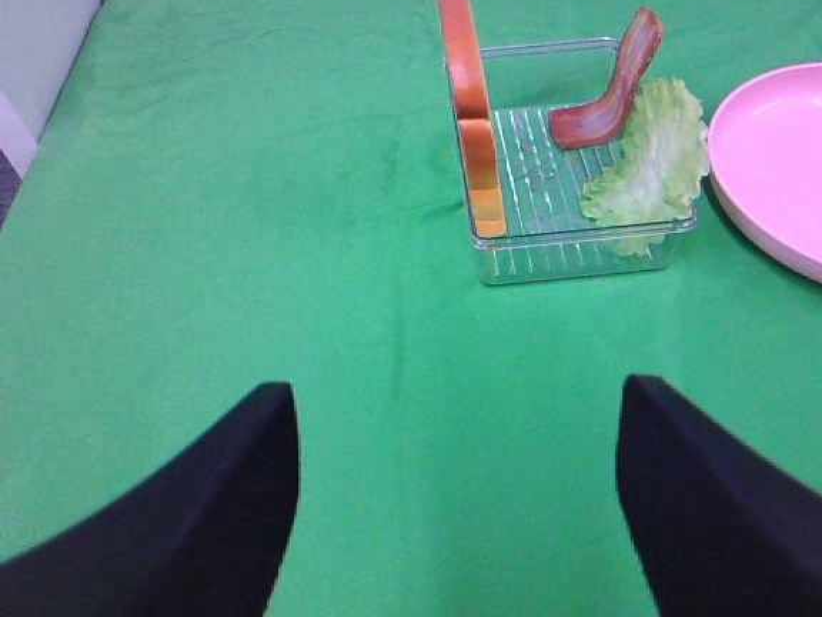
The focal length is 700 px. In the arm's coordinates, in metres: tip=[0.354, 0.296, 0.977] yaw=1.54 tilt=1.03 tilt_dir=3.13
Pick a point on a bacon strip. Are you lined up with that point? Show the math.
Bacon strip: pixel (614, 82)
Going straight down, the gripper lands: below the image
Gap right in the image ~ 0.116 m
Gap up in the image ~ 0.367 m
Image right, in the arm's axes = (cos(yaw), sin(yaw)) = (cos(1.54), sin(1.54)) = (0.031, 1.000)
Image up, in the arm's axes = (-sin(yaw), cos(yaw)) = (-1.000, 0.031)
Move = gap right * image right + gap up * image up = 0.116 * (0.031, 1.000) + 0.367 * (-1.000, 0.031) = (-0.363, 0.127) m
Goal = tip + move = (0.354, 0.296) + (-0.363, 0.127) = (-0.009, 0.423) m
Distance to move = sqrt((-0.363)**2 + 0.127**2) = 0.385 m
Lined up (within 0.02 m)? 0.385 >= 0.02, so no
